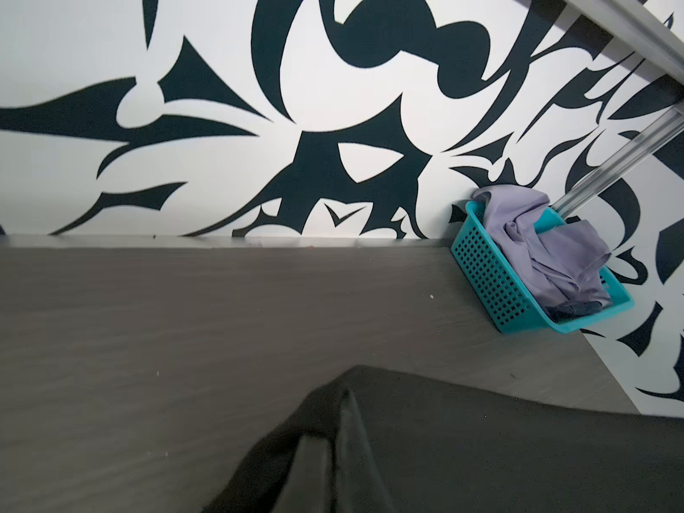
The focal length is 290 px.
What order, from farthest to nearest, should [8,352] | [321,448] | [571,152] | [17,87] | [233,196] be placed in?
[571,152]
[233,196]
[8,352]
[17,87]
[321,448]

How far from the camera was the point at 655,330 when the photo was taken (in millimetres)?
631

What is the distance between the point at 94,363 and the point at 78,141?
21.7 cm

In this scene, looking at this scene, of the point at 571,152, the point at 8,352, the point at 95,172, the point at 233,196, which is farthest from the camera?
the point at 571,152

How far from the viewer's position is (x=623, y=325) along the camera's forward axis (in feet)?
2.211

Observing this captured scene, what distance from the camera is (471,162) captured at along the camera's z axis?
52.5cm

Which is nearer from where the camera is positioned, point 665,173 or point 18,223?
point 18,223

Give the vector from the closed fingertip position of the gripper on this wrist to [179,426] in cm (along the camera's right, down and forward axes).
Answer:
(-16.1, 11.3, 19.4)

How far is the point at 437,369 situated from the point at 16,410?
488 mm

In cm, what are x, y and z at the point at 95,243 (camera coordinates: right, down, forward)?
(-32.0, -1.6, 35.6)

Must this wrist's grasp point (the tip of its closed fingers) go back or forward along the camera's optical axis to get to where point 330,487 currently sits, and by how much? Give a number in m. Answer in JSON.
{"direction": "back", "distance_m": 0.035}

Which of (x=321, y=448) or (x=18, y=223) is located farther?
(x=18, y=223)

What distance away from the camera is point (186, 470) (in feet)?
0.900

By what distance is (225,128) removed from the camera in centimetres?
32.7

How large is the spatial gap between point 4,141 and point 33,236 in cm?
12.5

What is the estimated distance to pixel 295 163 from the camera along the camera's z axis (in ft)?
1.308

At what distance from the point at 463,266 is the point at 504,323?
12.6 centimetres

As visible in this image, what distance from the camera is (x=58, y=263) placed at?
320mm

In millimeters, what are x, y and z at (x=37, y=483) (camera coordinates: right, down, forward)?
(-251, 174, 231)

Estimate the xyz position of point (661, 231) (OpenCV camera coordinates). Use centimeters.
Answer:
(65.4, -4.9, 61.8)

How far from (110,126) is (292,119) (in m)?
0.194

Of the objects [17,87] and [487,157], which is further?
[487,157]

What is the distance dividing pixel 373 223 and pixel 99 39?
0.445m

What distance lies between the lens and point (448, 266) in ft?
2.032

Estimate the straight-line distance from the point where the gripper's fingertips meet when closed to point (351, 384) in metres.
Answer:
0.296

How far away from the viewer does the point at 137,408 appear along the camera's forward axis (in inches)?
11.13

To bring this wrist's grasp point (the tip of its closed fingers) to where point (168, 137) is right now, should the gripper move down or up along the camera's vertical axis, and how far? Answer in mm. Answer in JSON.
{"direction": "up", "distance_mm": 175}
